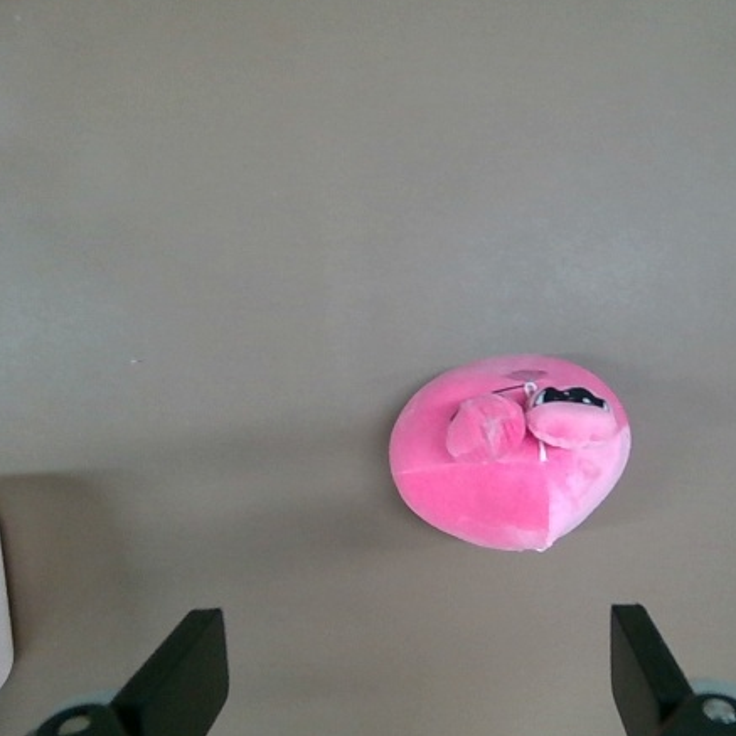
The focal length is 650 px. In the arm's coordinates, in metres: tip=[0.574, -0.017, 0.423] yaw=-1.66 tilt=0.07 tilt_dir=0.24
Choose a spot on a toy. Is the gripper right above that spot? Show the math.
Toy: at (512, 445)
Spot straight below the gripper: (452, 447)
Gap right in the image ≈ 0.041 m
Gap up in the image ≈ 0.003 m
Image right, in the arm's axes = (cos(yaw), sin(yaw)) = (cos(-1.66), sin(-1.66)) = (-0.089, -0.996)
Image up, in the arm's axes = (-sin(yaw), cos(yaw)) = (0.996, -0.089)
Move = gap right · image right + gap up · image up = 0.041 · (-0.089, -0.996) + 0.003 · (0.996, -0.089) = (-0.001, -0.041) m
New position = tip + move = (0.574, -0.017) + (-0.001, -0.041) = (0.573, -0.058) m
Length of the move = √((-0.001)² + (-0.041)²) = 0.041 m
Lined up (within 0.02 m)? 0.041 ≥ 0.02, so no
